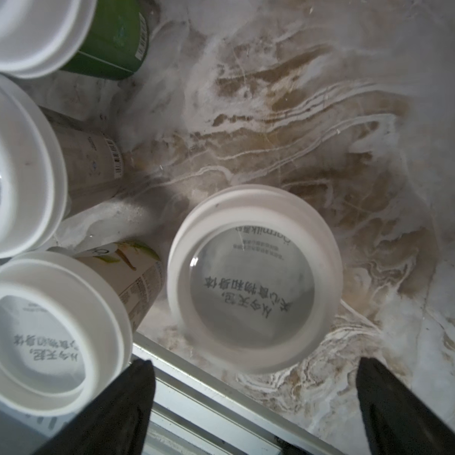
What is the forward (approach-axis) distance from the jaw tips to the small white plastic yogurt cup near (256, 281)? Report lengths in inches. Approx. 0.8 inches.
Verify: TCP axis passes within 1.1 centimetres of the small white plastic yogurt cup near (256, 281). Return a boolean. False
